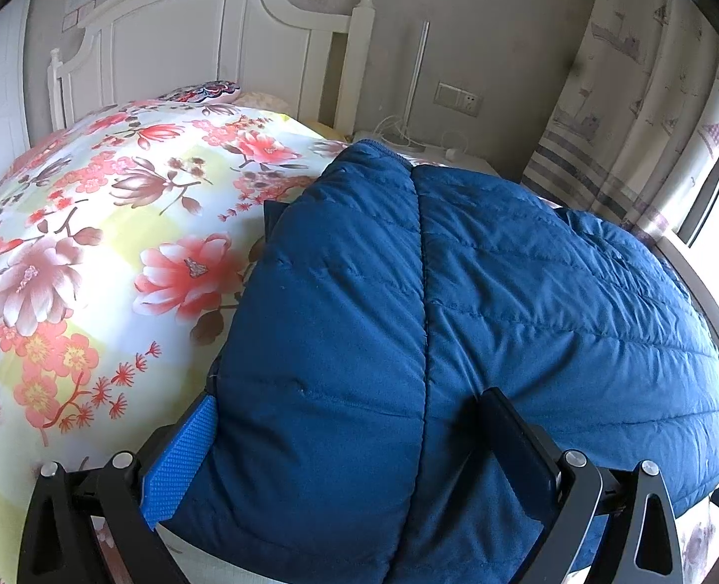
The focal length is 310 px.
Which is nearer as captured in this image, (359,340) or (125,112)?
(359,340)

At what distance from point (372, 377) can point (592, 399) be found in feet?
0.351

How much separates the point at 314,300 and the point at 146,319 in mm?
109

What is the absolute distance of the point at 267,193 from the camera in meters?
0.262

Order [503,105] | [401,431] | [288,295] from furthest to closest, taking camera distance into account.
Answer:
1. [503,105]
2. [288,295]
3. [401,431]

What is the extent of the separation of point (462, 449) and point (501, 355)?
0.043 meters

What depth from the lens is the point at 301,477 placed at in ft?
0.275

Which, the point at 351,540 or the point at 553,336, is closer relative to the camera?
the point at 351,540

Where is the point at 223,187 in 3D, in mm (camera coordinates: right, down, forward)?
(-122, -96, 247)

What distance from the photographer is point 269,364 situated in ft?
0.334

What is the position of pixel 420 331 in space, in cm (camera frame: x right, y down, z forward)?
(2.4, 1.5, 11.9)

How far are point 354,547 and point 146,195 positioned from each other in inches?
10.12

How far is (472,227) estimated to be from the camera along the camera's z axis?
0.544 ft

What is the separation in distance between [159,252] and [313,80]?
978 mm

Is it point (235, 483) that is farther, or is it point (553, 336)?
point (553, 336)

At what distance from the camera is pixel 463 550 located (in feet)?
0.236

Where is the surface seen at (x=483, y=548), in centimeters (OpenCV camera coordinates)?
(4.5, 8.8, 7.2)

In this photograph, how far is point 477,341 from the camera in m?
0.121

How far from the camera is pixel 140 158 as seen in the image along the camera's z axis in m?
0.204

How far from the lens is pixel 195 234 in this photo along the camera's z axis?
0.659 feet

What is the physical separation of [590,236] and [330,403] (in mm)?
268

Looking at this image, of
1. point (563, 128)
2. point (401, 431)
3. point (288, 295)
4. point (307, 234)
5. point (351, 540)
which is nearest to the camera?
point (351, 540)

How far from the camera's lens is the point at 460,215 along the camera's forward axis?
6.83 inches
